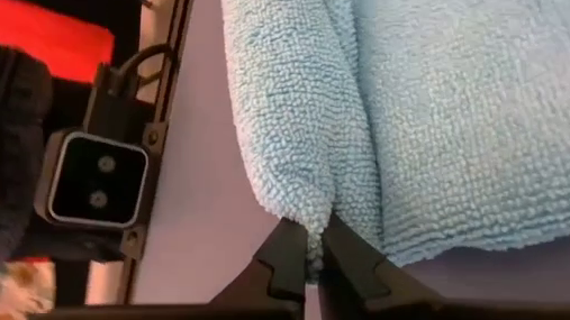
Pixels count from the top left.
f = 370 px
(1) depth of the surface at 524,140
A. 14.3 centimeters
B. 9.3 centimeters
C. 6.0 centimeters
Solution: B.
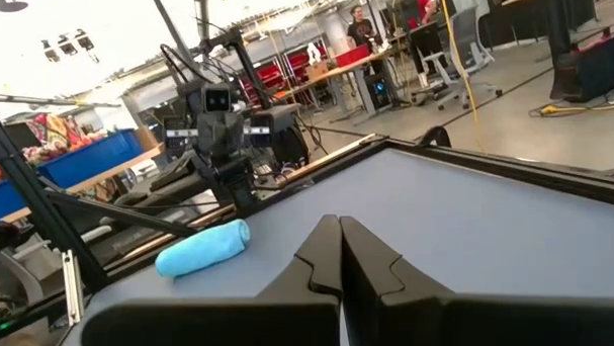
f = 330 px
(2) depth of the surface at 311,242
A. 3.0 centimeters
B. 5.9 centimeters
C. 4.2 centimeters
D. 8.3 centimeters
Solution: D.
